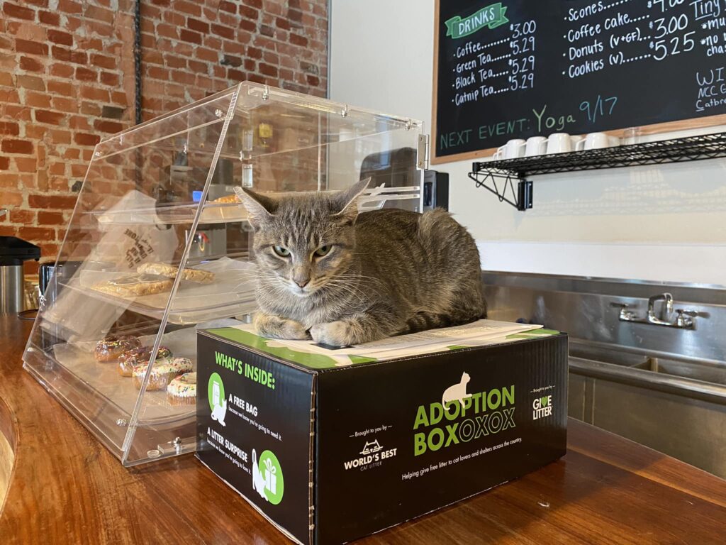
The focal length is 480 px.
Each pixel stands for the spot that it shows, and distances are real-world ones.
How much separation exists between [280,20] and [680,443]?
3359mm

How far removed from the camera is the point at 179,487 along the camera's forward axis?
64cm

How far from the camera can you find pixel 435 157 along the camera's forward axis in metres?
2.75

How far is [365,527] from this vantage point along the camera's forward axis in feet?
1.76

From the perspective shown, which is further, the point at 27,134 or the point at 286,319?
the point at 27,134

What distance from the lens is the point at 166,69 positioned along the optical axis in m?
2.92

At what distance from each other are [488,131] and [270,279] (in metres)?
1.90

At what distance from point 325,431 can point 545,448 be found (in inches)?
15.8

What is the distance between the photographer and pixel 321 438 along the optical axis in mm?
500

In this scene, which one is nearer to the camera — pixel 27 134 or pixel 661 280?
pixel 661 280

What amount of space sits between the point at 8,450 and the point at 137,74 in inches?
98.8

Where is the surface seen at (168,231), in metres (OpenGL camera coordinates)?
(-0.38, 0.08, -0.95)

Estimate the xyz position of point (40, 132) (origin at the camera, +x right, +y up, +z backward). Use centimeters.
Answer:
(-166, 72, -249)

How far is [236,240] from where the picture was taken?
1023 millimetres

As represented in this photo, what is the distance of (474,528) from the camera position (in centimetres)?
55

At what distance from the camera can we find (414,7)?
291cm

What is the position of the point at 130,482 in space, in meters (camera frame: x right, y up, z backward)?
(-0.31, -0.28, -0.64)

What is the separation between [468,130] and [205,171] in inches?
77.9

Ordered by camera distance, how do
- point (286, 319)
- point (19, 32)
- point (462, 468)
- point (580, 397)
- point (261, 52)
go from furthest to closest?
1. point (261, 52)
2. point (19, 32)
3. point (580, 397)
4. point (286, 319)
5. point (462, 468)

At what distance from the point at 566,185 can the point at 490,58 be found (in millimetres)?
815

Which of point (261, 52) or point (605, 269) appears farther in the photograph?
point (261, 52)

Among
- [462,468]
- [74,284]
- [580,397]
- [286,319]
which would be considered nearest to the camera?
[462,468]

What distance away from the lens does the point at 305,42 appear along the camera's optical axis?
3.52m
